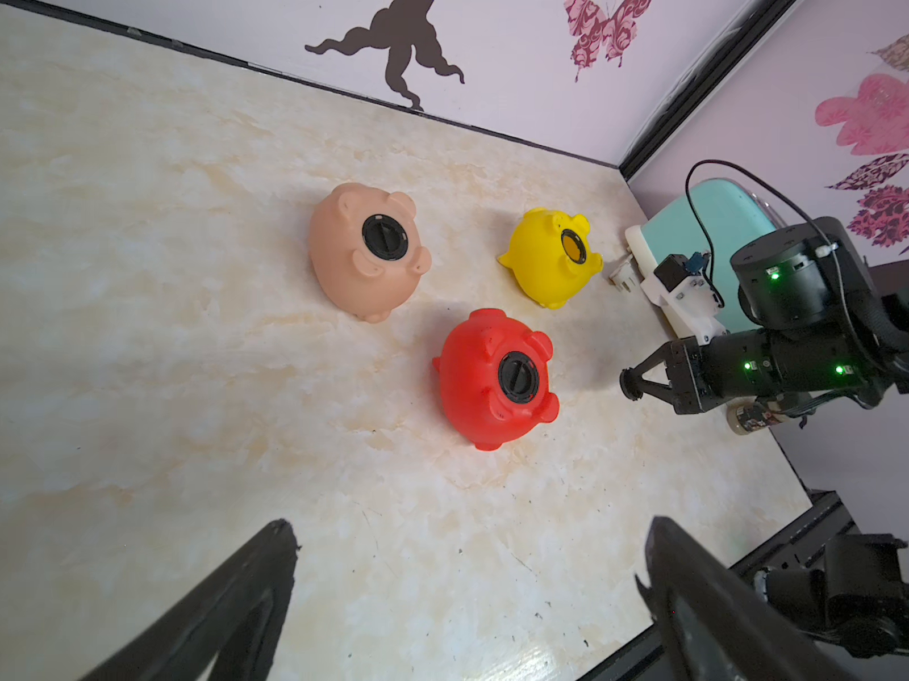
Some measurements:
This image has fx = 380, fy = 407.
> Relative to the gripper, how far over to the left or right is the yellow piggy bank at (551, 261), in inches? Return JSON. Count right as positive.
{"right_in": 4.0}
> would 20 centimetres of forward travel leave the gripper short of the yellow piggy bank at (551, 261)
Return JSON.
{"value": true}
